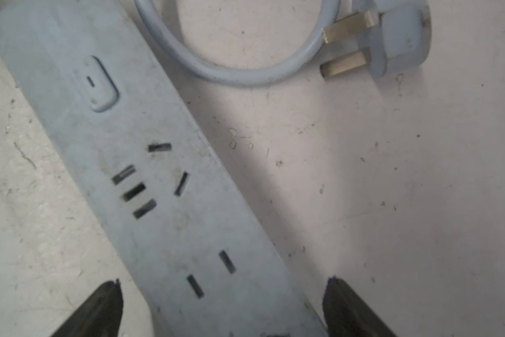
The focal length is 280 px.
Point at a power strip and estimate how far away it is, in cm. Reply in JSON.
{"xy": [207, 268], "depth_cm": 8.9}
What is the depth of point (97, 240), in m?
0.12
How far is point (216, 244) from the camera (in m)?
0.09
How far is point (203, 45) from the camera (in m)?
0.13
